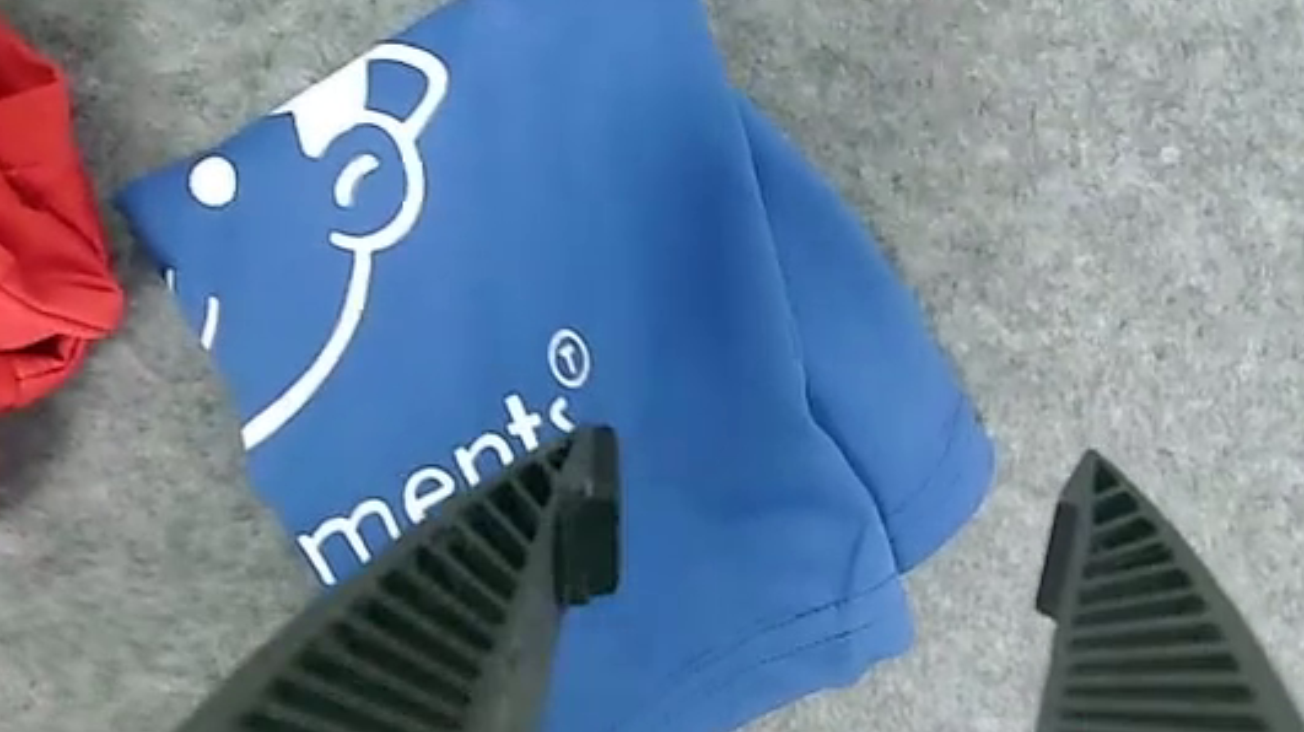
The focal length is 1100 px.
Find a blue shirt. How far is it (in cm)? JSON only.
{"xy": [521, 229], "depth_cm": 23.3}
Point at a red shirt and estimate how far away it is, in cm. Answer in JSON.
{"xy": [3, 286], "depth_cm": 19.8}
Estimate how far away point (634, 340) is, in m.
0.237
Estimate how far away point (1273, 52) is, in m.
0.344
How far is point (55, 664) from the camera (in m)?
0.231
